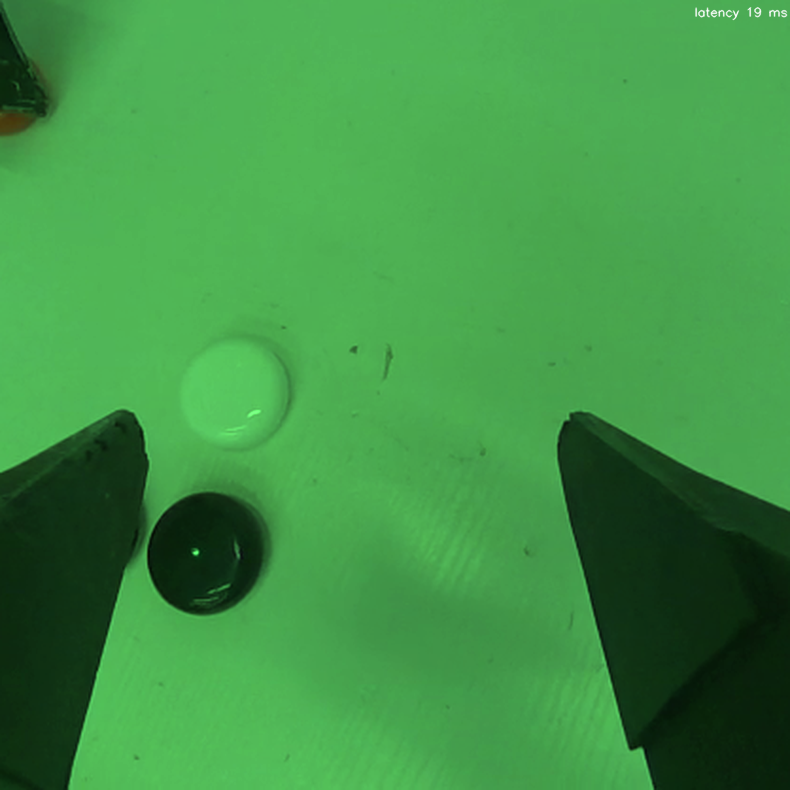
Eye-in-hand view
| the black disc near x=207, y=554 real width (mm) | 48 |
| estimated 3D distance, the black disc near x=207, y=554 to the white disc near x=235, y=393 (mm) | 67 |
